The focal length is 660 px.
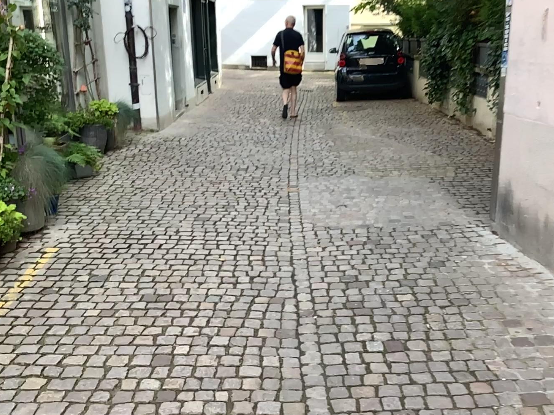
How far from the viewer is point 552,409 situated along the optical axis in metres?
2.58

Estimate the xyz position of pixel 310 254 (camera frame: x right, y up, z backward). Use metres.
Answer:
(0.23, -0.32, -4.52)

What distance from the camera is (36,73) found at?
463 cm

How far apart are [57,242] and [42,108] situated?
957 mm

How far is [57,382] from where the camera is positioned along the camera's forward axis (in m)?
2.88

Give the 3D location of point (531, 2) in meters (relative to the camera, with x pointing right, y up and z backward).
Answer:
(1.61, 1.30, -4.13)

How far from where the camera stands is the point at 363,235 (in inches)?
194

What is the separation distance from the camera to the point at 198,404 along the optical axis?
2704mm

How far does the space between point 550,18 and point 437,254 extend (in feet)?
5.39

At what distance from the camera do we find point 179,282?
400 cm

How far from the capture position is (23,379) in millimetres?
2906

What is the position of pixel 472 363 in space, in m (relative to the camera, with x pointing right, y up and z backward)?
(0.88, -0.71, -2.98)

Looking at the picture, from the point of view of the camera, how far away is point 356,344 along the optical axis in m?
3.21

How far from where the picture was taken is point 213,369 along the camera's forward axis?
2.98 m

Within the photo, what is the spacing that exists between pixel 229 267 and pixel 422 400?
185cm
